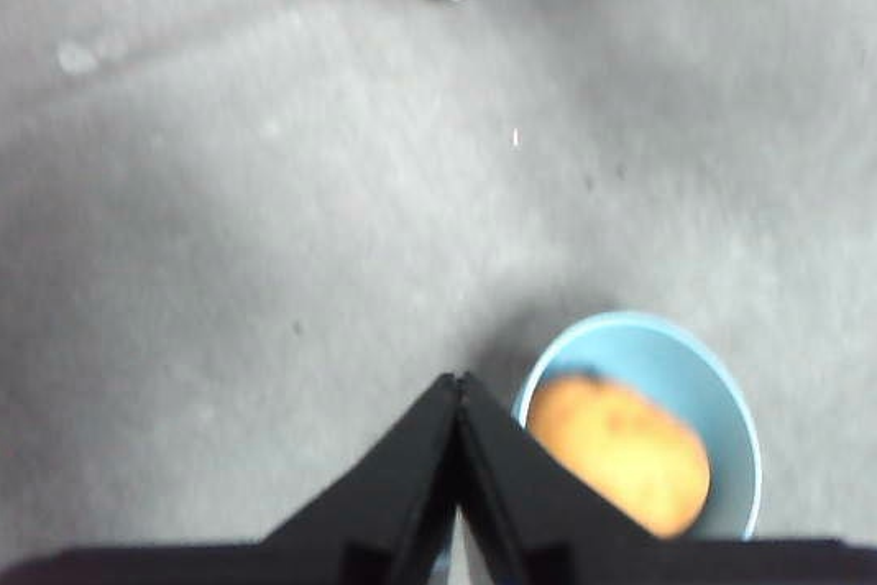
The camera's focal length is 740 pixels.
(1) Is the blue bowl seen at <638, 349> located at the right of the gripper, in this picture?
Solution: yes
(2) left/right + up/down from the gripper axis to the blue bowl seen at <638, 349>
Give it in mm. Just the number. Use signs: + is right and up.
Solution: (88, -104)
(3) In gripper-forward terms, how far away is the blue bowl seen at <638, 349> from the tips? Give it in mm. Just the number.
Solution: 220
